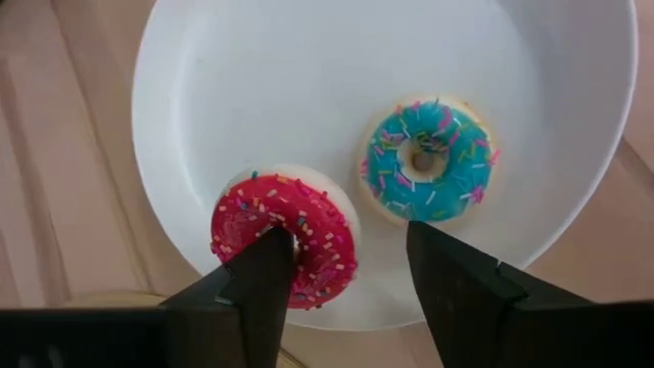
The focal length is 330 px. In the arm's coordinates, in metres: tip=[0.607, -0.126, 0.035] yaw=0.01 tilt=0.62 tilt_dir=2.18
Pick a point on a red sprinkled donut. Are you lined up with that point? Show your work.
Red sprinkled donut: at (325, 231)
Where the gripper would land if lowered straight down: (357, 238)
Error right in the picture ≈ -0.003 m
Error up in the picture ≈ 0.002 m
Picture right, in the arm's axes = (cos(yaw), sin(yaw)) = (cos(0.01), sin(0.01)) = (1.000, 0.010)
Picture up, in the arm's axes = (-sin(yaw), cos(yaw)) = (-0.010, 1.000)
Move = error right × picture right + error up × picture up = -0.003 × (1.000, 0.010) + 0.002 × (-0.010, 1.000) = (-0.003, 0.002) m
Goal = tip + move = (0.607, -0.126) + (-0.003, 0.002) = (0.604, -0.124) m
Length of the move = √((-0.003)² + 0.002²) = 0.004 m
Lined up (within 0.02 m)? 0.004 < 0.02, so yes
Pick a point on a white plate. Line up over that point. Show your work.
White plate: at (307, 72)
Where the gripper would land if lowered straight down: (357, 238)
Error right in the picture ≈ -0.030 m
Error up in the picture ≈ 0.075 m
Picture right, in the arm's axes = (cos(yaw), sin(yaw)) = (cos(0.01), sin(0.01)) = (1.000, 0.010)
Picture up, in the arm's axes = (-sin(yaw), cos(yaw)) = (-0.010, 1.000)
Move = error right × picture right + error up × picture up = -0.030 × (1.000, 0.010) + 0.075 × (-0.010, 1.000) = (-0.031, 0.075) m
Goal = tip + move = (0.607, -0.126) + (-0.031, 0.075) = (0.576, -0.051) m
Length of the move = √((-0.031)² + 0.075²) = 0.081 m
Lined up before moving (within 0.02 m)? 0.081 ≥ 0.02, so no
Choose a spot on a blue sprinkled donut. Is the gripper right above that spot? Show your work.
Blue sprinkled donut: at (428, 157)
Where the gripper would land if lowered straight down: (357, 238)
Error right in the picture ≈ 0.022 m
Error up in the picture ≈ 0.029 m
Picture right, in the arm's axes = (cos(yaw), sin(yaw)) = (cos(0.01), sin(0.01)) = (1.000, 0.010)
Picture up, in the arm's axes = (-sin(yaw), cos(yaw)) = (-0.010, 1.000)
Move = error right × picture right + error up × picture up = 0.022 × (1.000, 0.010) + 0.029 × (-0.010, 1.000) = (0.022, 0.029) m
Goal = tip + move = (0.607, -0.126) + (0.022, 0.029) = (0.629, -0.097) m
Length of the move = √(0.022² + 0.029²) = 0.036 m
Lined up (within 0.02 m)? 0.036 ≥ 0.02, so no
